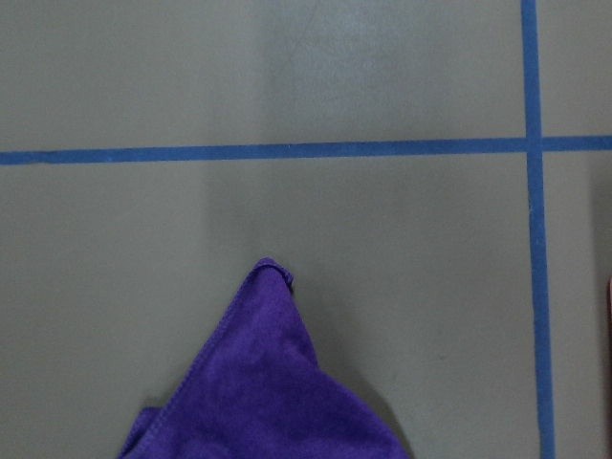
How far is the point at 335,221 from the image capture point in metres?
0.30

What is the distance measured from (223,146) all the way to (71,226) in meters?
0.12

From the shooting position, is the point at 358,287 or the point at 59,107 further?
the point at 59,107

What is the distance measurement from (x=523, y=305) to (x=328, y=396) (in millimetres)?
137

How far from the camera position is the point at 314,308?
0.29 meters

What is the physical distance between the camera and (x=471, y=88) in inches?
11.61

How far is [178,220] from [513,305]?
229 millimetres

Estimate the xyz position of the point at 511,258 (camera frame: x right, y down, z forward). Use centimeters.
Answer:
(13.2, 2.0, 28.5)

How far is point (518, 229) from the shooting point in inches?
11.27

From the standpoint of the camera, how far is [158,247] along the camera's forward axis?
0.31 metres

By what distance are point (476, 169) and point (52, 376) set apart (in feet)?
1.05

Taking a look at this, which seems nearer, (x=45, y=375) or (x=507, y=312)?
(x=507, y=312)

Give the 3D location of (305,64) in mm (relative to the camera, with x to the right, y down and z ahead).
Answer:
(-1, -113, 306)

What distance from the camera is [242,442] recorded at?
0.28 m

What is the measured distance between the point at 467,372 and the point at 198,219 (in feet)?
0.67

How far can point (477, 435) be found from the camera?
0.28 meters

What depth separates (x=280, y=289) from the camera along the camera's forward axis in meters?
0.28

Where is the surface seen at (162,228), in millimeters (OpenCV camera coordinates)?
(-100, 0, 306)

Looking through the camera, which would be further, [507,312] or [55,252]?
[55,252]

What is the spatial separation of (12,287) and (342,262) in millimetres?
234

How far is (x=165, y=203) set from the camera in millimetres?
307
